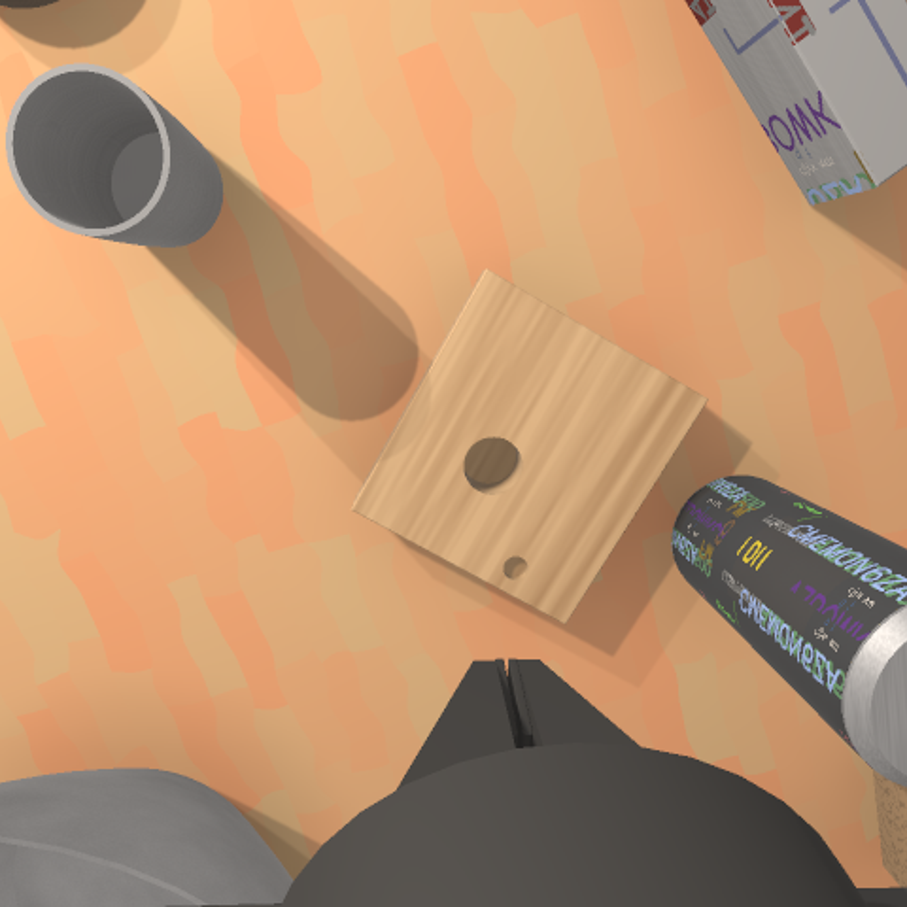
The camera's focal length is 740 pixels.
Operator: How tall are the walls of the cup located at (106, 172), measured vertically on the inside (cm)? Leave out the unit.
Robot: 6
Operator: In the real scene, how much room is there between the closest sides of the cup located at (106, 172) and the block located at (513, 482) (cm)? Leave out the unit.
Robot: 10
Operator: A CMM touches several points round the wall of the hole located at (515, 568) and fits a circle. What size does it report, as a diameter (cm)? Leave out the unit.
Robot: 1
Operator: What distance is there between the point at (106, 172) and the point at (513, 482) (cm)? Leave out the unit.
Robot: 19
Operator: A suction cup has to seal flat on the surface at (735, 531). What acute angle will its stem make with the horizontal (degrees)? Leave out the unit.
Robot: 0
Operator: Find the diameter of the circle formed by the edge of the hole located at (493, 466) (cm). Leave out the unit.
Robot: 2
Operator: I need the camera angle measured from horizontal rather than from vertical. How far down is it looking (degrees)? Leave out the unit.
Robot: 79
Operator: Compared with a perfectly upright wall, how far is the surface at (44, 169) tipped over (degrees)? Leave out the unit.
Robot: 1
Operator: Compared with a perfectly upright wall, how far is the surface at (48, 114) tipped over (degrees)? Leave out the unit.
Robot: 0
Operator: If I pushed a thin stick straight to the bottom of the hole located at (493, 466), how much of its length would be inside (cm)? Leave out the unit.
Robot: 2
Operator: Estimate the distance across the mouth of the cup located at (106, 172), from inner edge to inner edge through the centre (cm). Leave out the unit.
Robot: 4
